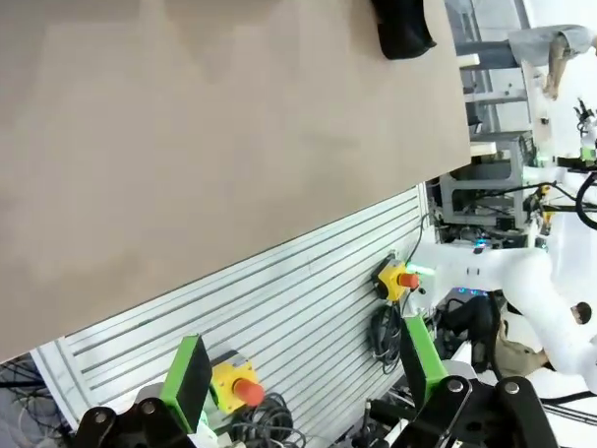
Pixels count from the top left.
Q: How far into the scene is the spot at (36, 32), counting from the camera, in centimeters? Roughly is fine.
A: 25 cm
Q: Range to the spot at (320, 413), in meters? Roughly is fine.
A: 0.77 m
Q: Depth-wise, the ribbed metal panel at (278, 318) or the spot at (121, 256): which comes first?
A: The spot at (121, 256)
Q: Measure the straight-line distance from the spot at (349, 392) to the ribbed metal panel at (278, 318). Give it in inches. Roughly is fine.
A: 14 in
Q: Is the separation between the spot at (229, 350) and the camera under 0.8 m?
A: Yes
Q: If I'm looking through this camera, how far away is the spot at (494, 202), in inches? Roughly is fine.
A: 99 in
